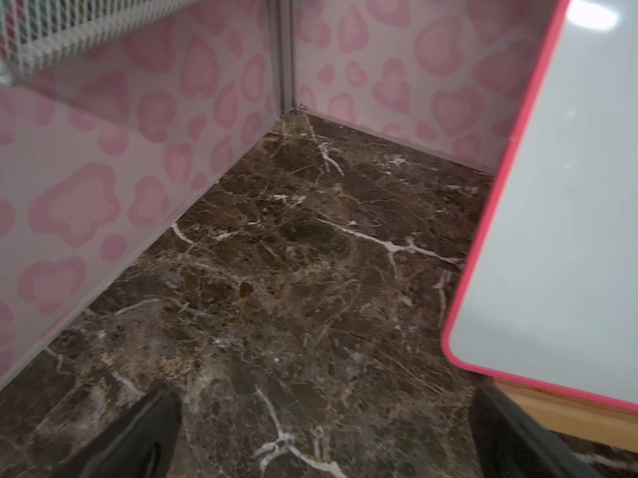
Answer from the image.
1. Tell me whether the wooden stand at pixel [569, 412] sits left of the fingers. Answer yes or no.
No
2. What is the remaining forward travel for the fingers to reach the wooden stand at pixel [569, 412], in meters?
0.075
